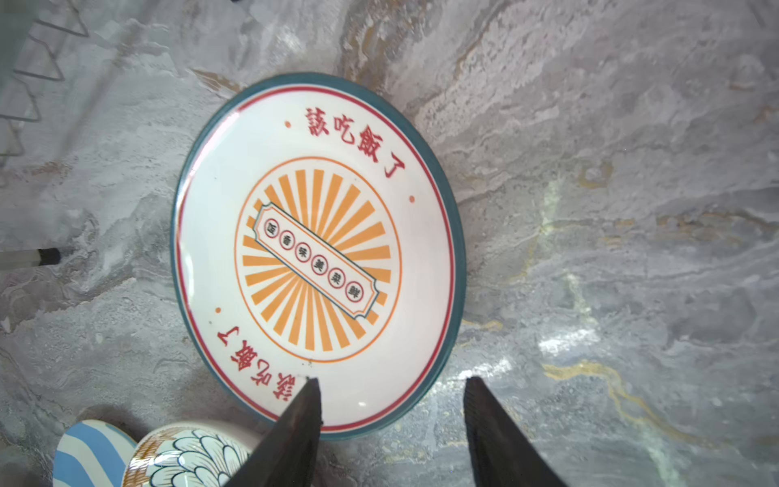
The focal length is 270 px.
In this image, is the blue-white striped plate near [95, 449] less than 20 cm from the tips of the fingers? True or false?
=> false
